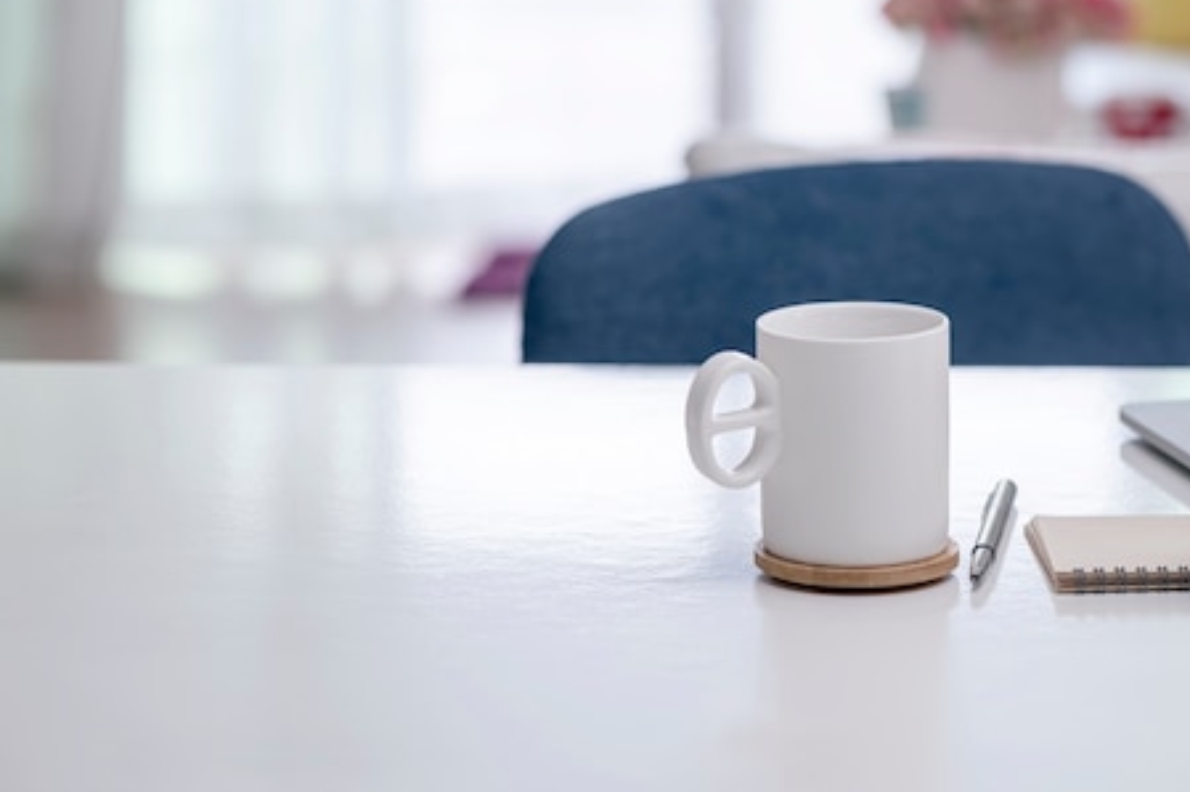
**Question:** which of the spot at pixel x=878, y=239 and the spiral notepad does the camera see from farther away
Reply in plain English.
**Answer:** The spot at pixel x=878, y=239 is further.

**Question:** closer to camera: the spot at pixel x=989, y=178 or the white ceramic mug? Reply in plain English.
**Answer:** It looks like the white ceramic mug is nearer.

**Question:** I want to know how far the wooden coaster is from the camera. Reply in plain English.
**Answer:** I'd say 1.49 m.

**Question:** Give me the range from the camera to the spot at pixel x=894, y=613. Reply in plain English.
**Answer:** Roughly 1.47 m from the viewpoint.

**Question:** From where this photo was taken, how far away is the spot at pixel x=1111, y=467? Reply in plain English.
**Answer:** Close to 1.73 m.

